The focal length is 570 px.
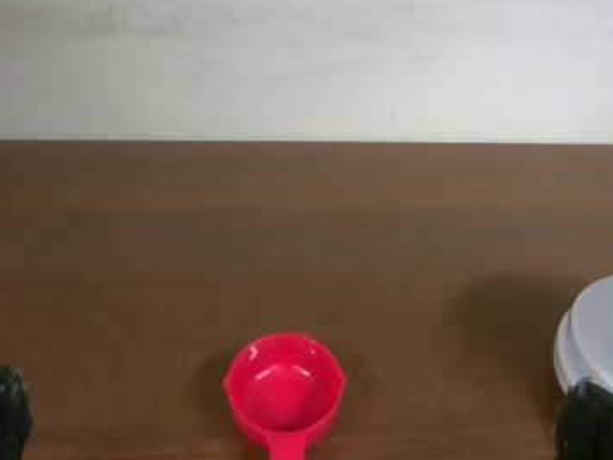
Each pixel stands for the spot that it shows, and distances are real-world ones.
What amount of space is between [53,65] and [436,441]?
0.516m

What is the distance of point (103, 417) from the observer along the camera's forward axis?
303 mm

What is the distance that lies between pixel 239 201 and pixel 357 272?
0.143 metres

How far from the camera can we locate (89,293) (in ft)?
1.277

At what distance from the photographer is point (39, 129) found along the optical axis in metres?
0.611

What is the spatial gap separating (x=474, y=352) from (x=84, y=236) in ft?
1.006

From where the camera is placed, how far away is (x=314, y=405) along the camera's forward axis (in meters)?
0.299

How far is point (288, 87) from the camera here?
1.973 ft

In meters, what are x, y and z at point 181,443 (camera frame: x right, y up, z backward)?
(-0.063, -0.108, -0.291)

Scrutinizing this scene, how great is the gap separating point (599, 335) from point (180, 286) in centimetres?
26.6

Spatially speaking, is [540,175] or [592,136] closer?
[540,175]

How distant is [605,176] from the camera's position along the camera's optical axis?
0.575 meters

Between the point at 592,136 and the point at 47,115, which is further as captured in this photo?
the point at 592,136

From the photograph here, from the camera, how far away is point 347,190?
20.92 inches

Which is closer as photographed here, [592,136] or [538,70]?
[538,70]

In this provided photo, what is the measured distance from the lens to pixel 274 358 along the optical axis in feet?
1.023

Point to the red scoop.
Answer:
(288, 392)

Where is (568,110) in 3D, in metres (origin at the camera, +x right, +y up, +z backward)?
(0.294, 0.134, -0.628)
